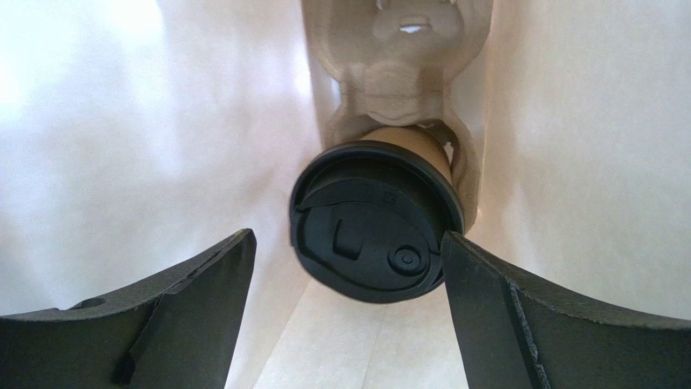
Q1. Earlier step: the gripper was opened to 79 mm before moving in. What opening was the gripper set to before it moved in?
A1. The gripper was opened to 79 mm.

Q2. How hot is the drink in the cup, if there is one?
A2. I can't tell from a photo.

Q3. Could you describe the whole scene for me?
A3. A brown cup with a black lid sits tilted in a molded, tan-grey carrier, surrounded by pale paper-like walls. Two black gripper fingers reach in from the lower left and lower right, on either side of the cup.

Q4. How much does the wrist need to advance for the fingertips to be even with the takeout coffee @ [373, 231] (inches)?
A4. 0.3 in

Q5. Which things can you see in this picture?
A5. I can see a lidded cup, a molded carrier, a pale paper-like surface around them and two black gripper fingers.

